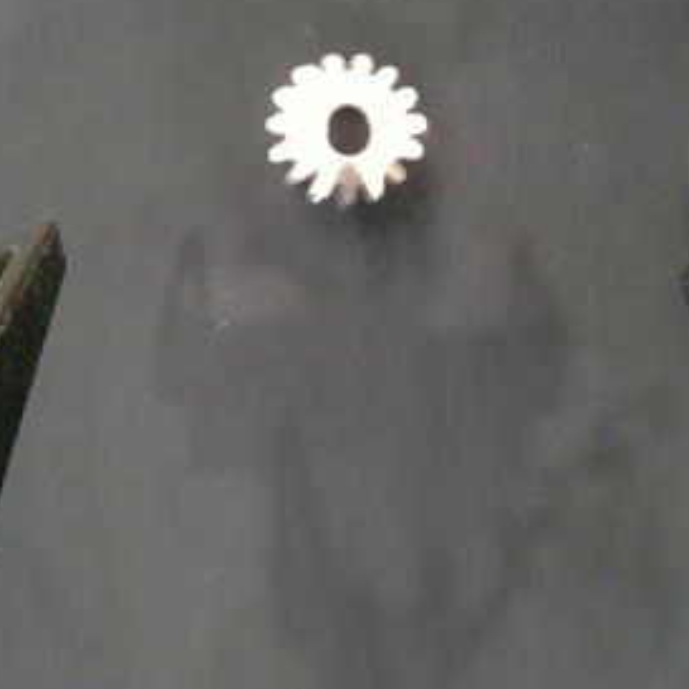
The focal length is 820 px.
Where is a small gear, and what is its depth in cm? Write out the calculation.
Position in the image: (341, 94)
Edge pixels: (293, 71), (392, 183)
Apparent size = sqrt((392 - 293)^2 + (183 - 71)^2) = 149 px
True size: about 4.3 cm
Depth = focal length * true size / apparent size = 820 * 4.3 / 149 = 23.7 cm
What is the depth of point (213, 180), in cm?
26.2
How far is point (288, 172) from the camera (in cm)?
26.1
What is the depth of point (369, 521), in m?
0.274
